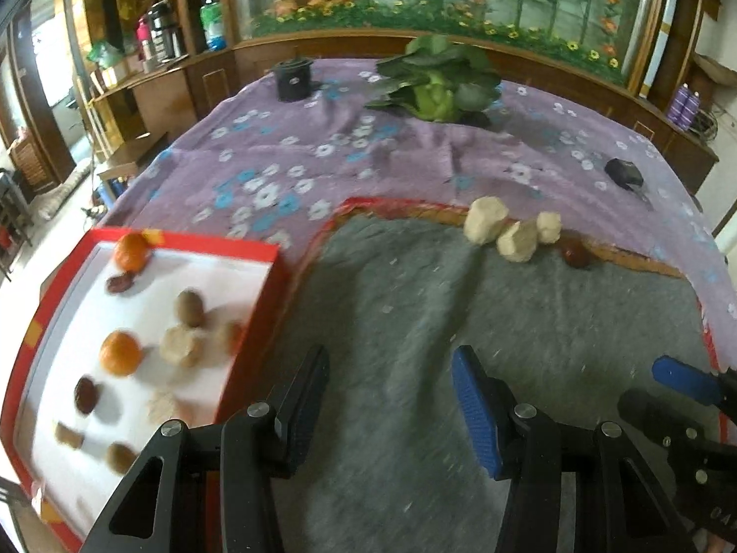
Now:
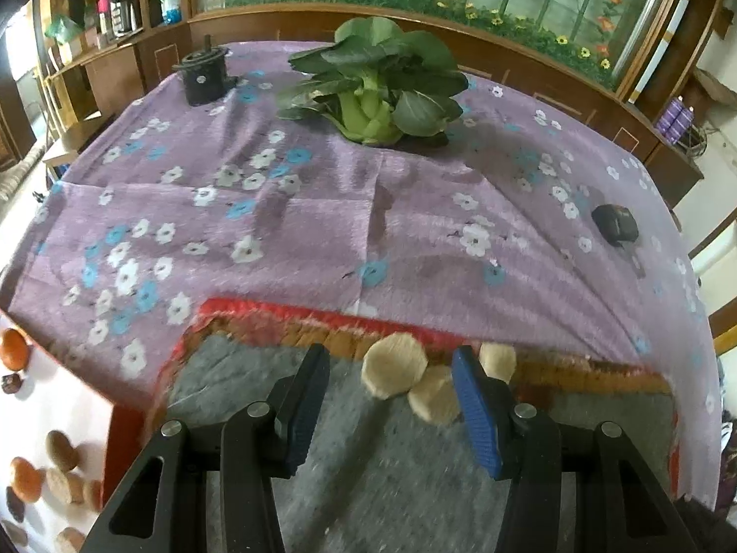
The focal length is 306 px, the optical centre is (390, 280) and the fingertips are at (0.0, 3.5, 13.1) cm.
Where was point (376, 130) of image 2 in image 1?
[443, 112]
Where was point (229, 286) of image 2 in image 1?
[362, 192]
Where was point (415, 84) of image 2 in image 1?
[465, 79]
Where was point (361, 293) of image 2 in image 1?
[456, 193]
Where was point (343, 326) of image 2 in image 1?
[448, 208]
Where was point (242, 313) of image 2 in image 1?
[377, 203]
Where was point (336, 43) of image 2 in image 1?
[409, 53]
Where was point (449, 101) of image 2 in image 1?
[492, 89]
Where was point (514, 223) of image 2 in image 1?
[546, 164]
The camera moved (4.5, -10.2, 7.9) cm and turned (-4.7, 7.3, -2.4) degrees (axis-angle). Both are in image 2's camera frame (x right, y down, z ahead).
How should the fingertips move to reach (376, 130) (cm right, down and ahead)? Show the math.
In image 1: (443, 112)
Lens distortion: too large to triangulate
Depth by eye ≈ 23.5 cm
Right of the camera ≈ -1.1 cm
Down from the camera ≈ -12.6 cm
Offset = (right, down, depth) - fingertips = (-1.1, -12.6, 23.5) - (0.0, 3.5, 13.1) = (-1.1, -16.1, 10.4) cm
Between the fingers? no
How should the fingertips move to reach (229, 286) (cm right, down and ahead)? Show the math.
In image 1: (362, 192)
Lens distortion: large, but it has little effect on this depth
Corrected for the turn = (362, 192) rotated by (4.7, -7.3, 2.4) degrees = (325, 160)
Parallax in y = 160 - 286 = -126 px
Pixels from centre = 160 - 280 = -120 px
Depth = (focal length * move down - pixels from centre * move ahead) / parallax = (306 * (-10.2) - (-120) * 7.9) / (-126) = (-3121.2 - (-948)) / (-126) = -2173.2 / (-126) = 17.2 cm
Right of the camera ≈ -10.0 cm
Down from the camera ≈ 0.4 cm
Offset = (right, down, depth) - fingertips = (-10.0, 0.4, 17.2) - (0.0, 3.5, 13.1) = (-10.0, -3.1, 4.1) cm
Between the fingers? no
